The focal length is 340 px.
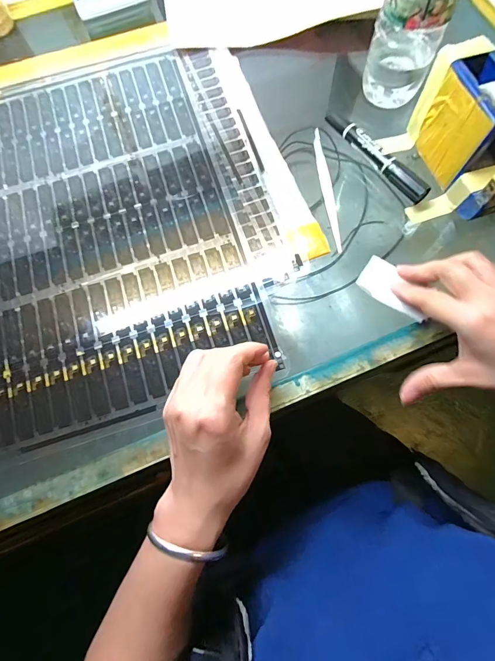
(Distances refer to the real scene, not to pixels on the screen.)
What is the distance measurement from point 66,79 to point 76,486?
460 mm

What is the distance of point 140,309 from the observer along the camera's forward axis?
0.315 metres

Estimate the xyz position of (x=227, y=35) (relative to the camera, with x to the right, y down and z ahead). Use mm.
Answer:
(-24, -367, 419)

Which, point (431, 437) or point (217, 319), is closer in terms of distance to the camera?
point (217, 319)

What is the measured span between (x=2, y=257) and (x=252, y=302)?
256 mm

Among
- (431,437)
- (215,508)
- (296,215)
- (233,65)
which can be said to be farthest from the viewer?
(431,437)

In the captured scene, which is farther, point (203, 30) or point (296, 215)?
point (203, 30)

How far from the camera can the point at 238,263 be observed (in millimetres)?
323

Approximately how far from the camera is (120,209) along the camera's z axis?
0.348 metres

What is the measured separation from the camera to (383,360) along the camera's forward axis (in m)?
0.301

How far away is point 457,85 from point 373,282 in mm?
180

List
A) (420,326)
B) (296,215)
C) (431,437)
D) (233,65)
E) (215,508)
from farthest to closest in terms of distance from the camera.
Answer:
(431,437)
(233,65)
(296,215)
(420,326)
(215,508)

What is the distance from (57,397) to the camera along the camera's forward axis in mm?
296

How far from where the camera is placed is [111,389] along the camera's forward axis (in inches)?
11.60

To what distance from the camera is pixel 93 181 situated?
36.1 centimetres

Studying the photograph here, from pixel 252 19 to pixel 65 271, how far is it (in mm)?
387

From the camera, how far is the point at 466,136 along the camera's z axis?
0.297 metres

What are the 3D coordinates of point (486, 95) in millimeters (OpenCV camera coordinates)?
(196, -193, 276)

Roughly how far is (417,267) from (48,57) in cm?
52.2

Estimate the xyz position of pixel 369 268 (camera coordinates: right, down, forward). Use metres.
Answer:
(0.116, -0.059, 0.321)

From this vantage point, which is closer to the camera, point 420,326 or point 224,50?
point 420,326

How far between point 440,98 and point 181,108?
0.270 metres

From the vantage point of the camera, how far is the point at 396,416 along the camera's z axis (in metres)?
1.052
